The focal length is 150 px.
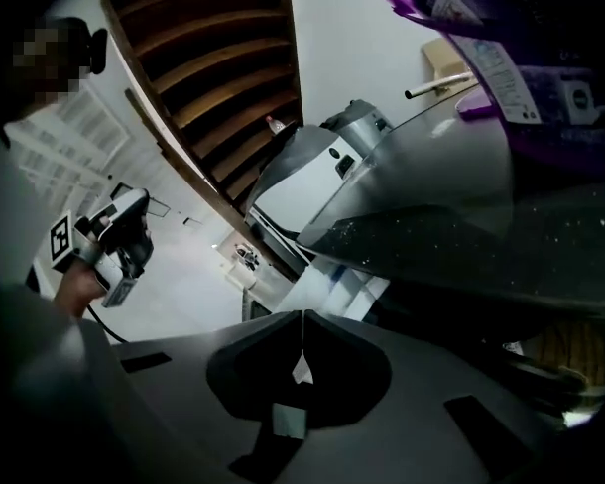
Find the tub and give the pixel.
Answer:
[543, 80]

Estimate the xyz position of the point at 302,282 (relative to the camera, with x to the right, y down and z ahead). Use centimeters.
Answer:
(0.1, 7.3, 26.9)

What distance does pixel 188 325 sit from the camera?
191.6 centimetres

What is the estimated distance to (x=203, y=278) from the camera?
272.4cm

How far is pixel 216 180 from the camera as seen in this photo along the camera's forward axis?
115.5cm

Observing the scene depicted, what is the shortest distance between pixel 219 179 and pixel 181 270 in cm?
226.7

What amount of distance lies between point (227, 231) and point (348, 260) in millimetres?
4748

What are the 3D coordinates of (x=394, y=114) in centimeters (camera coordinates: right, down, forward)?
(76.0, -106.0, 89.5)

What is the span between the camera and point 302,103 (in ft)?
4.14

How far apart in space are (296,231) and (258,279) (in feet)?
12.24

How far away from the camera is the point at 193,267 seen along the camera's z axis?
2.68m

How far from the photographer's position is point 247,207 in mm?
757

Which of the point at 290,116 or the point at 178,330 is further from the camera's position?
the point at 178,330

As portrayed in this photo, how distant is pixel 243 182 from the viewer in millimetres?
1447

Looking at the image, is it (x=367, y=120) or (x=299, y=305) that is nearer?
(x=299, y=305)

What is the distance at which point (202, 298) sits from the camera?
2413mm

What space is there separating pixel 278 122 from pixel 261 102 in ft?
2.62

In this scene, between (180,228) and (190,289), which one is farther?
(180,228)

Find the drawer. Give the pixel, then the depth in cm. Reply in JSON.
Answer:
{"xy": [334, 283], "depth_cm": 21.2}
